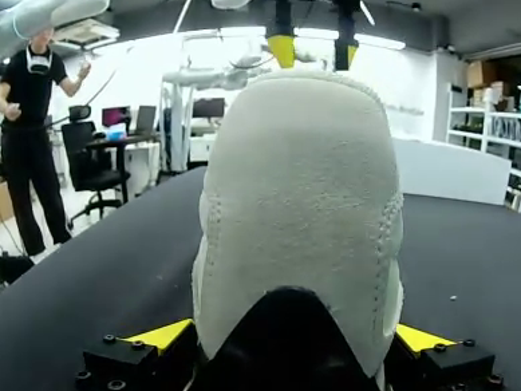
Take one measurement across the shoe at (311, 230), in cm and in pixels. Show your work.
Real size ≈ 6.0 cm
Edges: (200, 219), (402, 240)
Size in the image = √((402 - 200)² + (240 - 219)²) = 203 px
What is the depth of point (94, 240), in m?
0.235
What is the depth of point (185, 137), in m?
2.123
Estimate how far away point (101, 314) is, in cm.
14.1
